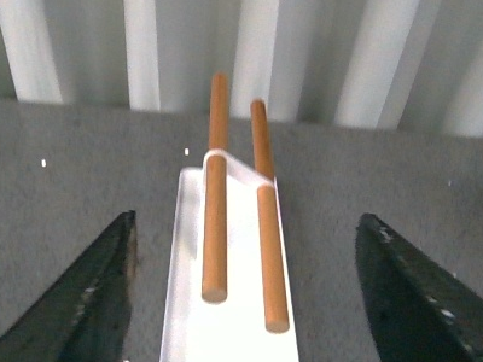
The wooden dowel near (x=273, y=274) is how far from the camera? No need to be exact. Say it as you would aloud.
Thirty-one centimetres
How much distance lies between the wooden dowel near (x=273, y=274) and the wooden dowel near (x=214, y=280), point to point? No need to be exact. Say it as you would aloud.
Five centimetres
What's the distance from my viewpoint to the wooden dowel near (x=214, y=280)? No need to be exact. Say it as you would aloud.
Twenty-eight centimetres
